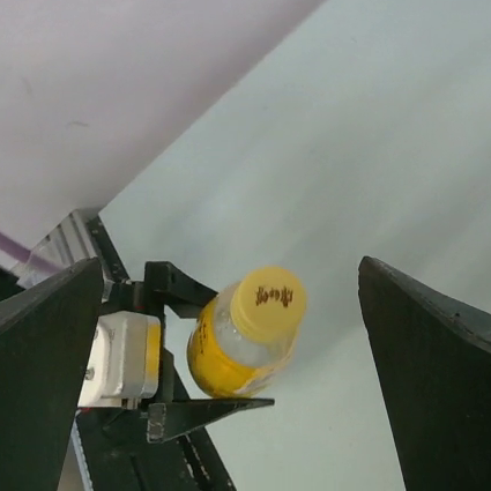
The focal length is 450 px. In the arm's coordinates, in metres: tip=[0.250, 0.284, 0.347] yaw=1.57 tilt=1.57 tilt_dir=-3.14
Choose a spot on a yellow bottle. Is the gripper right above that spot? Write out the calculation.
Yellow bottle: at (242, 343)
Spot straight below the gripper: (425, 454)
Gap right in the image ≈ -0.038 m
Gap up in the image ≈ 0.013 m
Image right, in the arm's axes = (cos(yaw), sin(yaw)) = (cos(1.57), sin(1.57)) = (0.001, 1.000)
Image up, in the arm's axes = (-sin(yaw), cos(yaw)) = (-1.000, 0.001)
Move = gap right × image right + gap up × image up = -0.038 × (0.001, 1.000) + 0.013 × (-1.000, 0.001) = (-0.013, -0.038) m
New position = tip + move = (0.250, 0.284) + (-0.013, -0.038) = (0.237, 0.246) m
Length of the move = √((-0.013)² + (-0.038)²) = 0.040 m
Lined up (within 0.02 m)? 0.040 ≥ 0.02, so no
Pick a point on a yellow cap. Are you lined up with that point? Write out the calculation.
Yellow cap: at (269, 299)
Spot straight below the gripper: (425, 454)
Gap right in the image ≈ -0.011 m
Gap up in the image ≈ 0.018 m
Image right, in the arm's axes = (cos(yaw), sin(yaw)) = (cos(1.57), sin(1.57)) = (0.001, 1.000)
Image up, in the arm's axes = (-sin(yaw), cos(yaw)) = (-1.000, 0.001)
Move = gap right × image right + gap up × image up = -0.011 × (0.001, 1.000) + 0.018 × (-1.000, 0.001) = (-0.018, -0.011) m
New position = tip + move = (0.250, 0.284) + (-0.018, -0.011) = (0.232, 0.273) m
Length of the move = √((-0.018)² + (-0.011)²) = 0.021 m
Lined up (within 0.02 m)? 0.021 ≥ 0.02, so no
